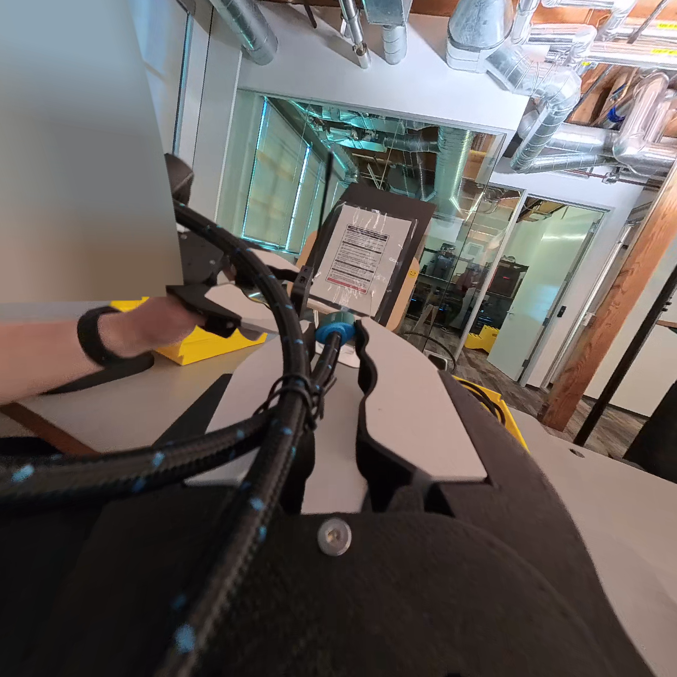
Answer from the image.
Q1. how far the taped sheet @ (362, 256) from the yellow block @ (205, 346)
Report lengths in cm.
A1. About 47.3 cm.

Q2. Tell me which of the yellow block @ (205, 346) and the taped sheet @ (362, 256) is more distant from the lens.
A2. The taped sheet.

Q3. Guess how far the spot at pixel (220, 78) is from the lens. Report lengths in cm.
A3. About 303.6 cm.

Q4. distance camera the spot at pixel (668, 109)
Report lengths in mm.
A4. About 2420 mm.

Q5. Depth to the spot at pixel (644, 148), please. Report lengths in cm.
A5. About 238.1 cm.

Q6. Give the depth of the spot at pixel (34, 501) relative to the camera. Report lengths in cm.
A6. About 4.2 cm.

